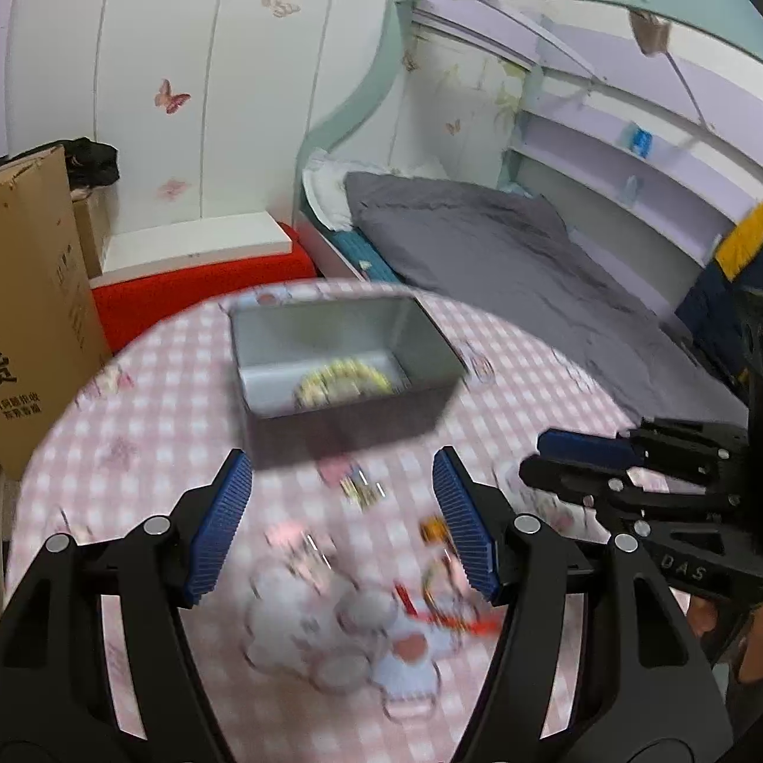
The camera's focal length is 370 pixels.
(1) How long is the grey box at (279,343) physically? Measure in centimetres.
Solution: About 16 centimetres.
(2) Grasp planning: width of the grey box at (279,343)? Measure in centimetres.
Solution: The grey box at (279,343): about 11 centimetres.
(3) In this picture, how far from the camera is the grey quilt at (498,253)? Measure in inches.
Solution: About 40 inches.
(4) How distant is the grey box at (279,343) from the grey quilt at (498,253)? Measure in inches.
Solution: ~39 inches
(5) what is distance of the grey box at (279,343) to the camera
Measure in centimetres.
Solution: About 27 centimetres.
